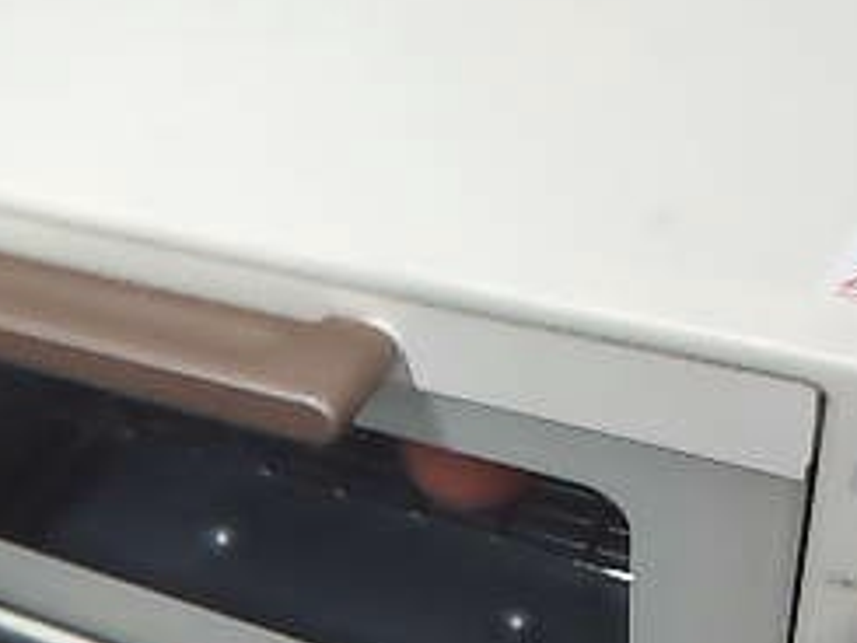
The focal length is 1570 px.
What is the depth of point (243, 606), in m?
0.45
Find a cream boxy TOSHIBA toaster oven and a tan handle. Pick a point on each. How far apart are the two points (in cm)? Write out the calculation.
Cream boxy TOSHIBA toaster oven: pixel (606, 312), depth ≈ 28.4 cm
Tan handle: pixel (208, 358), depth ≈ 31.6 cm
Difference in the image plane ≈ 7.2 cm
Depth difference = 31.6 - 28.4 = 3.2 cm
Total distance = √(difference in the image plane² + depth difference²) = √(7.2² + 3.2²) = 7.9 cm
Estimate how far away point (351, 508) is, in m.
0.50
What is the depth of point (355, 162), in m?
0.33
